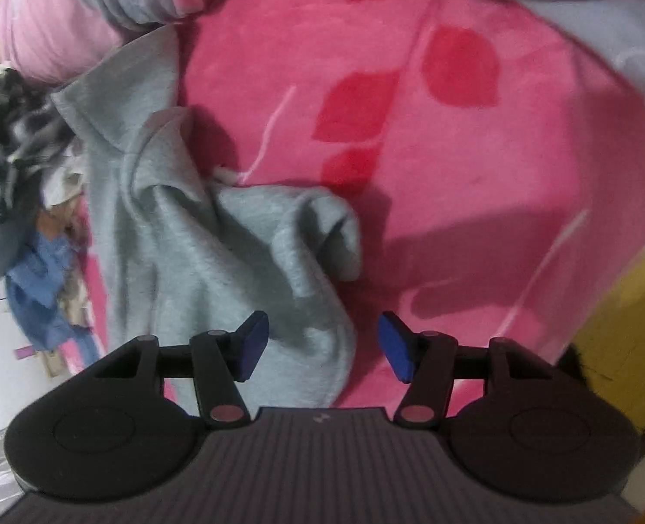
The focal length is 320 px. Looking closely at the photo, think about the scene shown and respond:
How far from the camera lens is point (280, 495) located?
0.126 ft

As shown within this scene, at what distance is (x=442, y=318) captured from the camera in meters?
0.19

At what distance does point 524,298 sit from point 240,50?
0.917 ft

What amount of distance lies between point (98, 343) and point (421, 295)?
646 millimetres

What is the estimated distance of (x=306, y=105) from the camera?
20.5cm

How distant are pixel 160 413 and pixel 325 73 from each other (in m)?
0.21

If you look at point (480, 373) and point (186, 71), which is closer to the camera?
point (480, 373)

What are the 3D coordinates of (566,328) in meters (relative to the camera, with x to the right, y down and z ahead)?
(0.152, 0.043, 0.154)

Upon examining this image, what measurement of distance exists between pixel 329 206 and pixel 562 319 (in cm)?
15.8

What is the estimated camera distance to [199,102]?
0.25m

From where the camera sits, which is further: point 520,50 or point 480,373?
point 520,50

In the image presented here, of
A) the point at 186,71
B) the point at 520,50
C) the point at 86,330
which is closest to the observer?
the point at 520,50

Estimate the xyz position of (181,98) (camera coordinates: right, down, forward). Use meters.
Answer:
(-0.135, -0.155, 0.256)

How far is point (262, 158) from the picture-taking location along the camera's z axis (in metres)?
0.23

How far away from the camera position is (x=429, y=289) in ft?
0.64

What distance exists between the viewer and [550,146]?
14.2cm

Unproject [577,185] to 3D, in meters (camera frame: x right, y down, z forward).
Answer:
(0.148, -0.043, 0.139)

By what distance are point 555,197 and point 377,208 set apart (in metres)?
0.11

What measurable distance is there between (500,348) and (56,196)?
0.53 meters

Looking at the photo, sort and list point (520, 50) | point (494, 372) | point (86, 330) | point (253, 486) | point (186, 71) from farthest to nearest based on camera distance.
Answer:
point (86, 330) > point (186, 71) > point (520, 50) > point (494, 372) > point (253, 486)

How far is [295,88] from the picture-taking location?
0.20m

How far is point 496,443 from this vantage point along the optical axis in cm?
4.5
